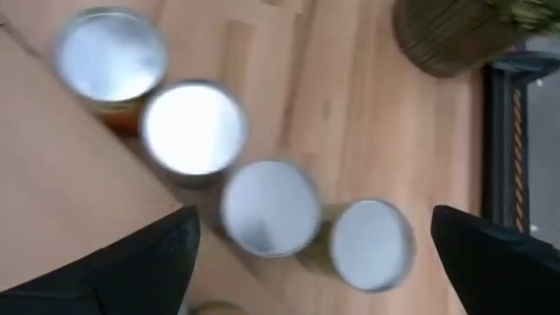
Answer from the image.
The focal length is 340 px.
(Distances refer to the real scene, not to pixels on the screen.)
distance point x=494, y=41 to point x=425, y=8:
7.7 centimetres.
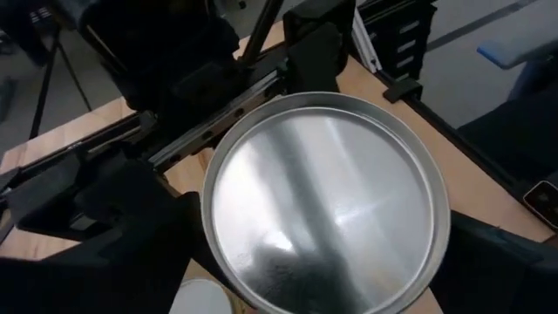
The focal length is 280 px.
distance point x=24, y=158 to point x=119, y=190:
68.0 centimetres.
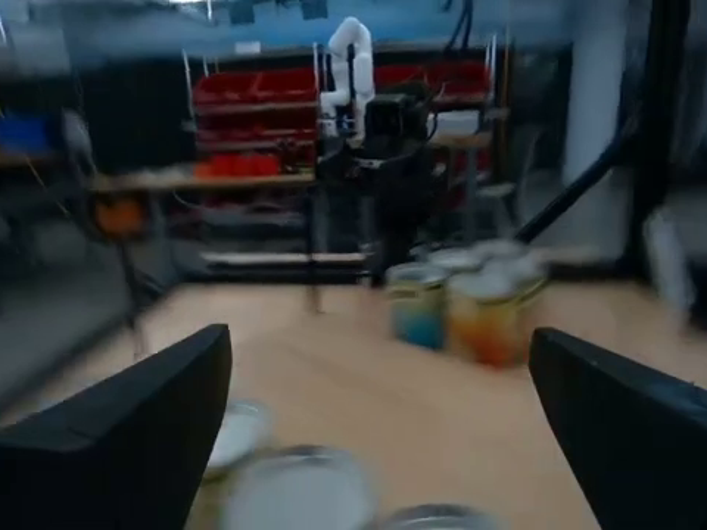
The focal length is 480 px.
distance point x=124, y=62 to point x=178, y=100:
53.8 centimetres.
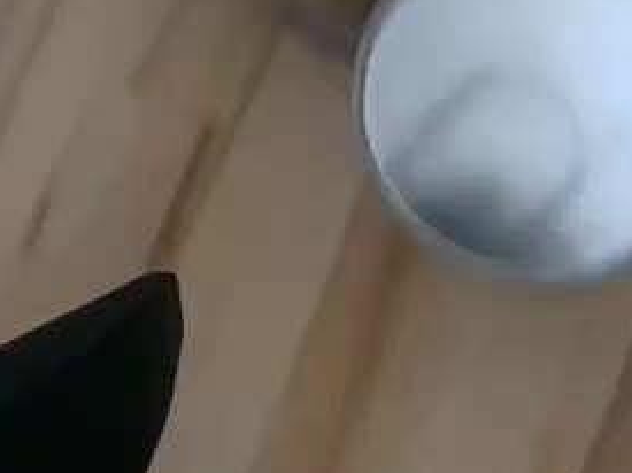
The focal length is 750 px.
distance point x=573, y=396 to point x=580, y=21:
12.4 centimetres.
